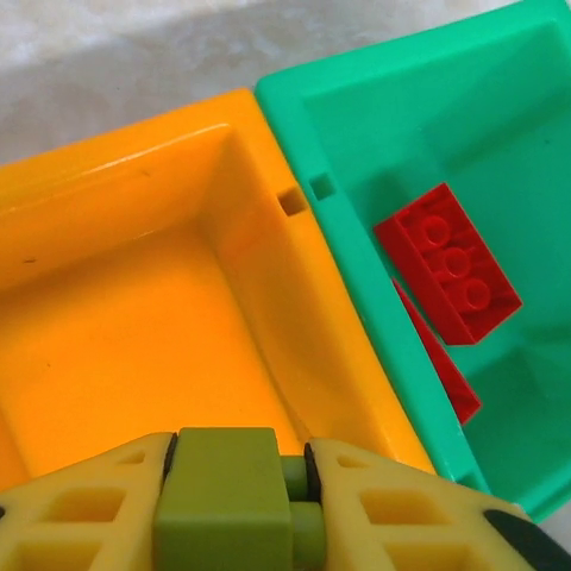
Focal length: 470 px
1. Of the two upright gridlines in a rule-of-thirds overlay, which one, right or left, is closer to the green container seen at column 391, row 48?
Right.
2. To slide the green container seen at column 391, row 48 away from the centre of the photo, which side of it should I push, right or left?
Left.
